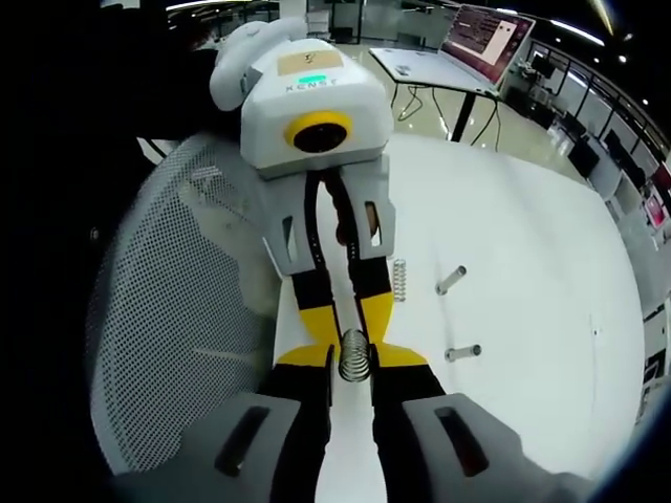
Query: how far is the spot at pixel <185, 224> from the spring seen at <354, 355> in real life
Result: ~7.2 inches
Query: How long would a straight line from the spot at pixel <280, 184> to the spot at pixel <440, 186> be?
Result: It's about 12.9 inches.
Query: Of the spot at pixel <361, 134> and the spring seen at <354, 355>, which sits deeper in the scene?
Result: The more distant is the spring seen at <354, 355>.
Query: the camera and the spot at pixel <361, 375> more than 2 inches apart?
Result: yes
